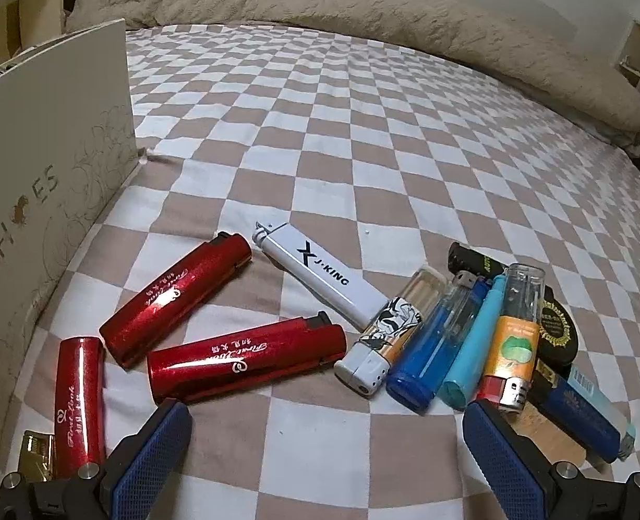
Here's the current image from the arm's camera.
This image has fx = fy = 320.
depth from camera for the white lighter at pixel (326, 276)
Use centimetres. 15.0 centimetres
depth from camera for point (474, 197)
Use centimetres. 24.2 centimetres
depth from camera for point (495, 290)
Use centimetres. 15.7 centimetres
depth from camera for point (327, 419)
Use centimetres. 11.3 centimetres
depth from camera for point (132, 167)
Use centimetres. 20.3 centimetres
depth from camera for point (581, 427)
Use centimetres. 10.5 centimetres
